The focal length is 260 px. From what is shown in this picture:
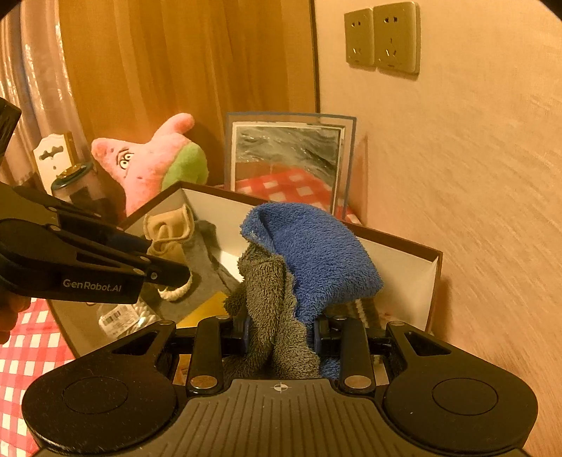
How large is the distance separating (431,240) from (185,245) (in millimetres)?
313

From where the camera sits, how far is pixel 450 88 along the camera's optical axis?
16.8cm

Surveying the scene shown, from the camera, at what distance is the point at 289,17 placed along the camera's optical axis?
1.177 ft

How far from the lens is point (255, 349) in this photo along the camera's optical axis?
0.102 metres

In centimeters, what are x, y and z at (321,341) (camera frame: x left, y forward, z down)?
(-1.5, 9.3, 3.7)

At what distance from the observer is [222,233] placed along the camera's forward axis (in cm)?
36.3

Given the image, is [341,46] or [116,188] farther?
[116,188]

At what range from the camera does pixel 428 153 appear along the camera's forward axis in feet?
0.757

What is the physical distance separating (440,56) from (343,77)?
22.5 centimetres

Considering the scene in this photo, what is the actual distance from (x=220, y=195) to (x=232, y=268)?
10.8 cm

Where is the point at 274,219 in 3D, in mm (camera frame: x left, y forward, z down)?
(4, 168, -15)

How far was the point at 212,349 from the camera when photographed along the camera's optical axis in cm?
7.2

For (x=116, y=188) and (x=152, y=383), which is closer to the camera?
(x=152, y=383)

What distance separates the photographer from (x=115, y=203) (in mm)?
469

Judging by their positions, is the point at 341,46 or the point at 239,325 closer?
the point at 239,325

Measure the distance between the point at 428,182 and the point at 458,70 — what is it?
0.126m

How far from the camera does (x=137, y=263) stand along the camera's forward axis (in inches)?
5.29

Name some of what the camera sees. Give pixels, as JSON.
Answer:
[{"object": "striped sock", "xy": [365, 309]}, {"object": "white ring", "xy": [176, 292]}]
